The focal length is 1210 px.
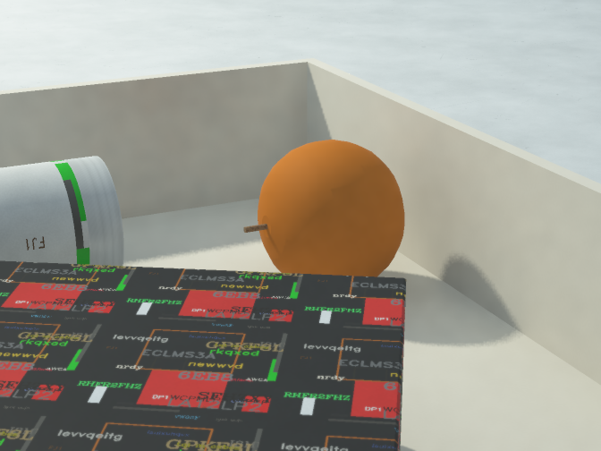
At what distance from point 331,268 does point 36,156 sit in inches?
6.90

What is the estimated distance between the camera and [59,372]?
1.064 feet

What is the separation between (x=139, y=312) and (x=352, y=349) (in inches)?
2.65

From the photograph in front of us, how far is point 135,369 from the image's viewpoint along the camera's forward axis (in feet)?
1.071

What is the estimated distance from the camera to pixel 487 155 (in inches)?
19.53

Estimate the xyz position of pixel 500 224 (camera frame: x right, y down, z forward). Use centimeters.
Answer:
(8.2, -0.1, 49.5)

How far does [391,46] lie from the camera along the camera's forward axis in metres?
1.037

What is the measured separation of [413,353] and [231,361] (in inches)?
6.18

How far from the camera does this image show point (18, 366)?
0.328m

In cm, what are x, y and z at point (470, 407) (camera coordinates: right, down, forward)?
(6.1, 6.5, 43.4)

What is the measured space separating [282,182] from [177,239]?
0.104m

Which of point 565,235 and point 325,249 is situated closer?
point 565,235

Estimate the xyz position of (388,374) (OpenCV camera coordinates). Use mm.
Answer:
(24, 40, 324)

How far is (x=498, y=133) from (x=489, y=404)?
1.219 feet

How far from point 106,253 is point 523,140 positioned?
34.6 cm

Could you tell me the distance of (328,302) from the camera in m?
0.369

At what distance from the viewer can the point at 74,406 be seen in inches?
12.07

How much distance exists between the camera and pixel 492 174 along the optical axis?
1.625 ft

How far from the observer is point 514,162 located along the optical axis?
0.480 metres
